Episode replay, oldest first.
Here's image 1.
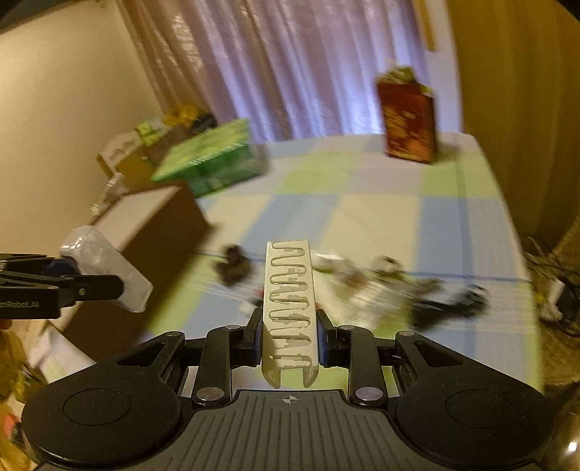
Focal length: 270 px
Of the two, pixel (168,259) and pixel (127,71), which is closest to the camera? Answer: pixel (168,259)
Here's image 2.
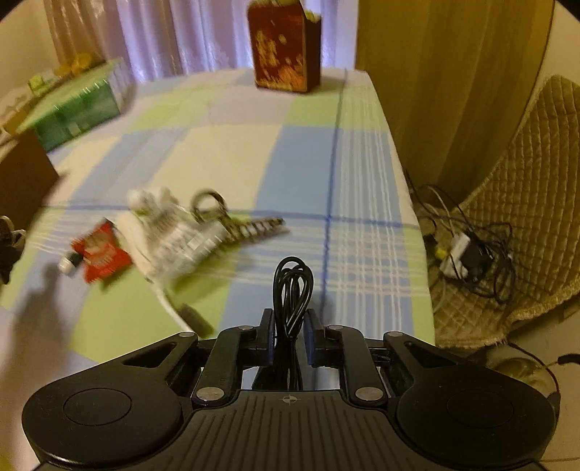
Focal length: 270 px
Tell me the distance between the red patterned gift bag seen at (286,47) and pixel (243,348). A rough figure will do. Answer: 455 millimetres
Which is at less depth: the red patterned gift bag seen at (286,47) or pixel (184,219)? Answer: pixel (184,219)
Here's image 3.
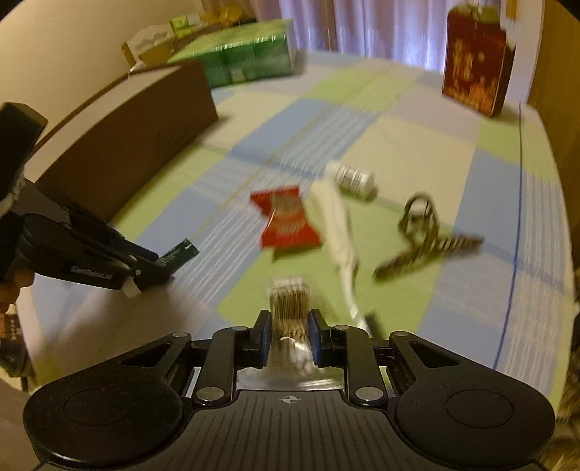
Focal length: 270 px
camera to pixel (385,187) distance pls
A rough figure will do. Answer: 274 millimetres
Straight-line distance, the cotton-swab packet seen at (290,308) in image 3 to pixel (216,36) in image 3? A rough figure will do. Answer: 699 millimetres
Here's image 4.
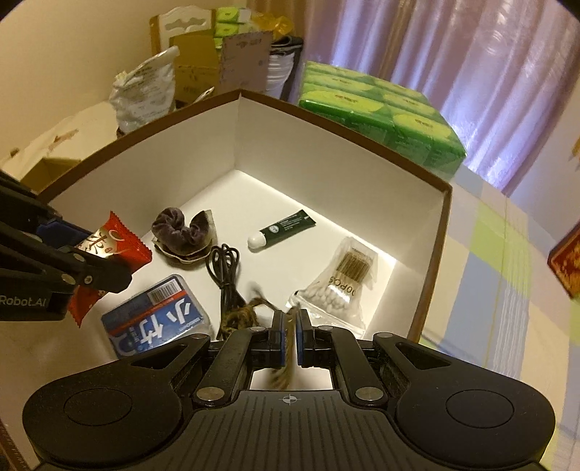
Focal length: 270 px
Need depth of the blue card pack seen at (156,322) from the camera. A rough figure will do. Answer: 183 millimetres
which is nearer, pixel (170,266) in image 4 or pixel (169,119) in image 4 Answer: pixel (169,119) in image 4
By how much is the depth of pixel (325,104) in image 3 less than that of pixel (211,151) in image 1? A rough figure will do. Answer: 226 millimetres
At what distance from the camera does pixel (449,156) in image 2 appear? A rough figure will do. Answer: 665 millimetres
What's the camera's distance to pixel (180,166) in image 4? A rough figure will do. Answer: 256 millimetres
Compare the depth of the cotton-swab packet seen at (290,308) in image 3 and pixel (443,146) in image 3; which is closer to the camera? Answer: the cotton-swab packet seen at (290,308) in image 3
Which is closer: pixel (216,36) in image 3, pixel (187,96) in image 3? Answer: pixel (187,96) in image 3
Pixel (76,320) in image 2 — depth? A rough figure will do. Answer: 202 millimetres
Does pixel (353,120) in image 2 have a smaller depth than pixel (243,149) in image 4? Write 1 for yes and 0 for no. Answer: 0
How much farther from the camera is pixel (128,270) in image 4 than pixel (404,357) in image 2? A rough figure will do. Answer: 71 millimetres
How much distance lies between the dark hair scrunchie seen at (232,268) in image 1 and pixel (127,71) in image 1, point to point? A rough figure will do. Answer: 2179 millimetres
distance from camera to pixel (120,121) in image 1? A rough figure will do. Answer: 1593 millimetres
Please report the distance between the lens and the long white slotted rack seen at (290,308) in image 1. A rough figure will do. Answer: 127 millimetres
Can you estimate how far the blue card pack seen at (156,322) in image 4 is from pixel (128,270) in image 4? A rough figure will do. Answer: 59 millimetres
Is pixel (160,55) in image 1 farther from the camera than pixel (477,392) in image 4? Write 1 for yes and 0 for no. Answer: 1
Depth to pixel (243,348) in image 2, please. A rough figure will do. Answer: 90 millimetres
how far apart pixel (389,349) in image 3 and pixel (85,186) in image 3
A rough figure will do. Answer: 354 millimetres
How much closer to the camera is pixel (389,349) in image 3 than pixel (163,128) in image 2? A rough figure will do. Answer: 304 millimetres
